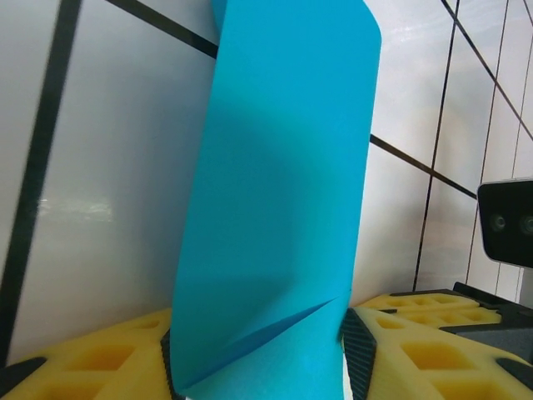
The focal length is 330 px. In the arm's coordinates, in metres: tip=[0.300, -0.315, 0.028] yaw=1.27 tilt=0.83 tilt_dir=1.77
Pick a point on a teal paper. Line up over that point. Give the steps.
Teal paper: at (261, 296)
Going straight down, the gripper lands at: (269, 322)
Gap right in the picture ≈ -0.003 m
Gap up in the picture ≈ 0.009 m
Picture right, in the arm's axes = (cos(yaw), sin(yaw)) = (cos(1.27), sin(1.27)) = (0.296, 0.955)
Picture up, in the arm's axes = (-sin(yaw), cos(yaw)) = (-0.955, 0.296)
Move = gap right × picture right + gap up × picture up = -0.003 × (0.296, 0.955) + 0.009 × (-0.955, 0.296) = (-0.009, 0.000) m
New position = tip + move = (0.300, -0.315) + (-0.009, 0.000) = (0.291, -0.315) m
Distance to move = √((-0.009)² + 0.000²) = 0.009 m
Already lined up (within 0.02 m)? 0.009 < 0.02, so yes
